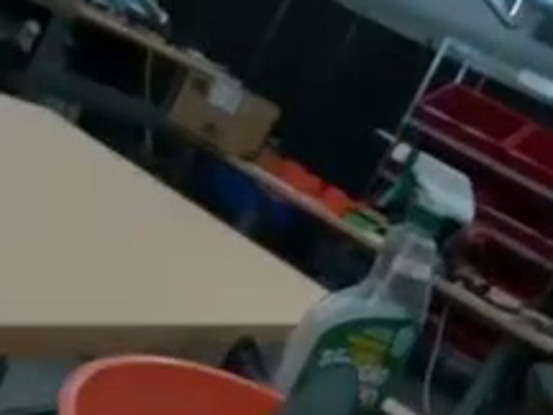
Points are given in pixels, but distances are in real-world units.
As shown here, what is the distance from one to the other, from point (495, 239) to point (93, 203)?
3166mm

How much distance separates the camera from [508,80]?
437.7 cm

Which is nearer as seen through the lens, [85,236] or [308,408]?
[308,408]

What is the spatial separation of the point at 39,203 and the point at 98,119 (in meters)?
2.960

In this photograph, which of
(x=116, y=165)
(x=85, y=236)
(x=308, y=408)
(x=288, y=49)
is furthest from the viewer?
(x=288, y=49)

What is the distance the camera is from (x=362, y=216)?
3.139 meters

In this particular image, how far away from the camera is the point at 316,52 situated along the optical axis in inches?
185.53

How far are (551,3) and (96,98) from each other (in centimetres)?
270.9

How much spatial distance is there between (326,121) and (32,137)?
11.093 ft

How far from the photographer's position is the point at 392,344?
69.6 cm

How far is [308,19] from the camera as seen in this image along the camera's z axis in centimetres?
480.2

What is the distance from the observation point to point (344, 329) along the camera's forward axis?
0.681 metres

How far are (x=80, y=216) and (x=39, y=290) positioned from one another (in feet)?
0.903

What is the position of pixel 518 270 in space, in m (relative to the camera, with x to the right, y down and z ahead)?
(1.164, 0.300, 3.865)

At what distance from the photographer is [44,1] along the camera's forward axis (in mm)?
3660

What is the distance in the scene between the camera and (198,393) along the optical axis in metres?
0.521

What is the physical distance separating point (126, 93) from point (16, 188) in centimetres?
302.7

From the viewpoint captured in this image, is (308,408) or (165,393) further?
(165,393)

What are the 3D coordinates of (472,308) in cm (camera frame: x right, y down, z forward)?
(65.9, 33.9, 271.1)

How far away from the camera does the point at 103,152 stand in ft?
4.506

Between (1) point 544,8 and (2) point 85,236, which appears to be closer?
(2) point 85,236

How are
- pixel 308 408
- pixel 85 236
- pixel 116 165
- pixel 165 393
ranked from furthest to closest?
pixel 116 165
pixel 85 236
pixel 165 393
pixel 308 408

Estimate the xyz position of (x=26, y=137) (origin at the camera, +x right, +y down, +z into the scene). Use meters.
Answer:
(-0.340, -0.095, 1.209)
